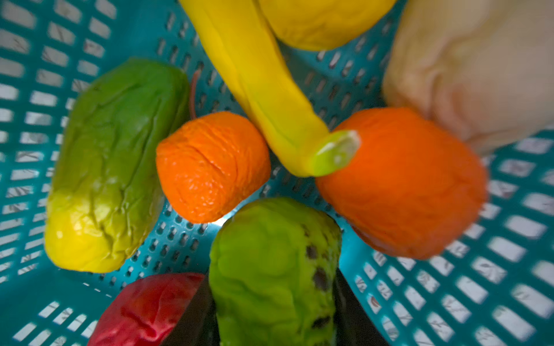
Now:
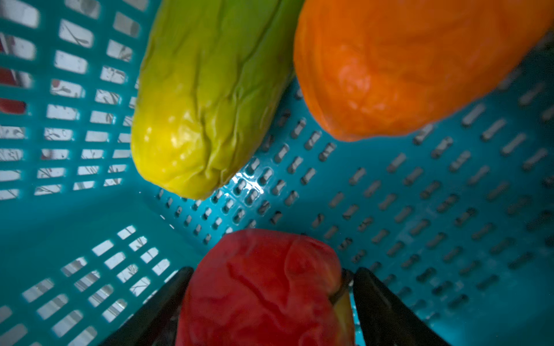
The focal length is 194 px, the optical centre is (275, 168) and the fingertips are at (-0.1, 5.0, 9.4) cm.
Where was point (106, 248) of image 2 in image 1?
[29, 330]
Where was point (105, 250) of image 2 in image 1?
[29, 332]
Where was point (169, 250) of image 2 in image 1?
[97, 311]
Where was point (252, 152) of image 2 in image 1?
[150, 227]
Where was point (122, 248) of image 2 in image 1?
[46, 326]
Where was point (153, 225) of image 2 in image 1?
[78, 295]
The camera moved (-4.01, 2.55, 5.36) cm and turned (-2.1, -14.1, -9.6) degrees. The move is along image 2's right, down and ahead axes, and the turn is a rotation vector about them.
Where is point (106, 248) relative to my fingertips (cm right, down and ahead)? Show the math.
In image 1: (29, 330)
Lens distortion: small
Without the rotation = (29, 330) rotated by (2.1, 14.1, 9.6) degrees = (113, 255)
Shift in x = 113 - 106 = 7 px, too small to triangulate
Estimated depth ~ 11.8 cm
Right of the camera ~ -10.3 cm
Down from the camera ~ 4.6 cm
Offset = (right, down, depth) - fingertips = (-10.3, 4.6, 11.8) - (-0.1, 5.0, 9.4) = (-10.2, -0.4, 2.4) cm
Between the fingers? no
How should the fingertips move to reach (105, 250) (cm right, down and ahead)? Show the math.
In image 1: (29, 332)
Lens distortion: small
Without the rotation = (29, 332) rotated by (2.1, 14.1, 9.6) degrees = (113, 256)
Shift in x = 113 - 105 = 8 px, too small to triangulate
Estimated depth ~ 11.8 cm
Right of the camera ~ -10.3 cm
Down from the camera ~ 4.7 cm
Offset = (right, down, depth) - fingertips = (-10.3, 4.7, 11.8) - (-0.1, 5.0, 9.4) = (-10.2, -0.3, 2.4) cm
Between the fingers? no
